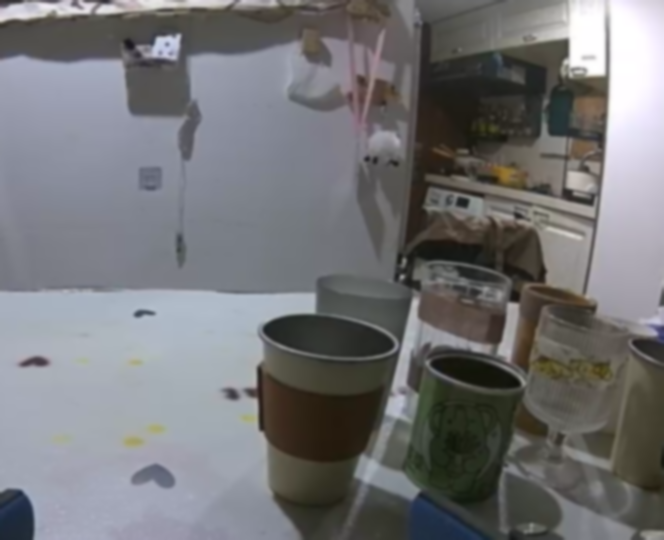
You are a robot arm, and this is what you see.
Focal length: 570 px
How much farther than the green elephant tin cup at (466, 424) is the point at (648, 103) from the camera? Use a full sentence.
Along the optical axis, the point at (648, 103) is offset behind the green elephant tin cup at (466, 424) by 1.466 m.
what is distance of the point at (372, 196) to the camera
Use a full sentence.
The distance between the lens and the point at (372, 196) is 1.445 m.
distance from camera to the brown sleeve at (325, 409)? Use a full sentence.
The estimated depth of the brown sleeve at (325, 409) from the camera is 0.301 m.
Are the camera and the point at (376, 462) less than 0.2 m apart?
No.
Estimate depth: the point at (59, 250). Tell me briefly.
The point at (59, 250) sits 1.236 m from the camera.
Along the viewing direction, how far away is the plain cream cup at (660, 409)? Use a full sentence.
The distance from the camera to the plain cream cup at (660, 409) is 0.365 m.
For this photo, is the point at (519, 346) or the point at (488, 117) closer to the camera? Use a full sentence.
Looking at the point at (519, 346) and the point at (488, 117), the camera sits closer to the point at (519, 346).
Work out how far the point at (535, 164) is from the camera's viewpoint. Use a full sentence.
The picture puts the point at (535, 164) at a depth of 3.133 m.
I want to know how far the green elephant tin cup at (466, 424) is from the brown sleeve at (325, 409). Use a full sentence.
From the green elephant tin cup at (466, 424) to the brown sleeve at (325, 409) it is 0.096 m.
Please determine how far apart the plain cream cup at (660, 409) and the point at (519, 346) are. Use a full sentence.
In the real scene, the plain cream cup at (660, 409) and the point at (519, 346) are separated by 0.138 m, point to point.
